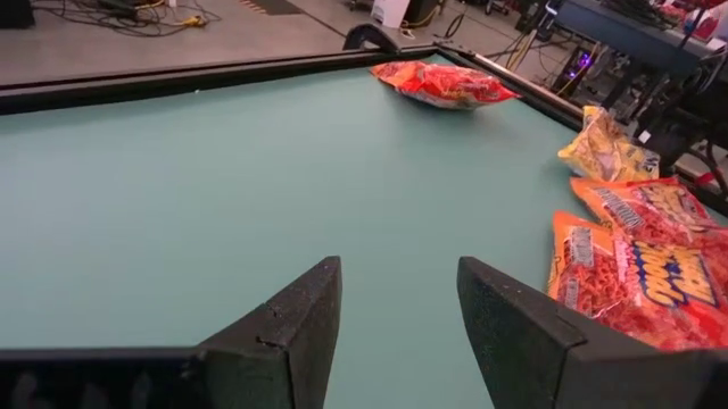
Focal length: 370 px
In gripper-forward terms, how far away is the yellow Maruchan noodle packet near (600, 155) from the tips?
About 32.6 centimetres, forward only.

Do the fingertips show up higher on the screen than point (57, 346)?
Yes.

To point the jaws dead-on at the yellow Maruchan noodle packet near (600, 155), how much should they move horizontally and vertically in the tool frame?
Move the gripper 26.0 centimetres to the right and 3.1 centimetres down.

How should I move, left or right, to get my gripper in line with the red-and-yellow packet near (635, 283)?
The red-and-yellow packet near (635, 283)? right.

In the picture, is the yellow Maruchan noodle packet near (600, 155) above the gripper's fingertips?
Yes.

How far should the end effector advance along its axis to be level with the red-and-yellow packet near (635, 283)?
Approx. 10.9 centimetres.

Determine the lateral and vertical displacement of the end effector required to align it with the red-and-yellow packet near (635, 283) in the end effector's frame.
In the tool frame, pointing the fingers straight at the red-and-yellow packet near (635, 283) calls for a shift of 16.3 centimetres to the right and 7.1 centimetres down.

